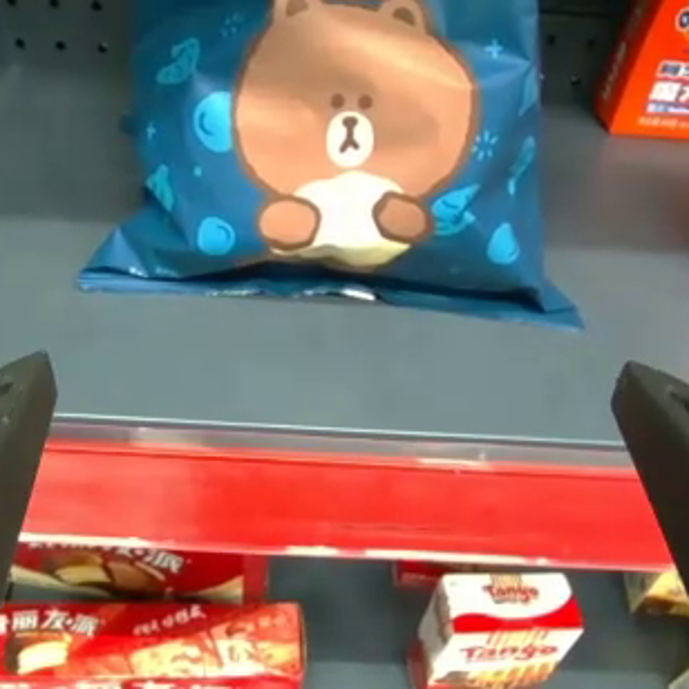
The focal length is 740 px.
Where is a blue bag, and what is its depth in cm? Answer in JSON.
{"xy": [332, 124], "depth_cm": 27.4}
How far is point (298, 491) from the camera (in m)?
0.27
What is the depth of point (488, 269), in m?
0.31
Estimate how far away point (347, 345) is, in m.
0.29
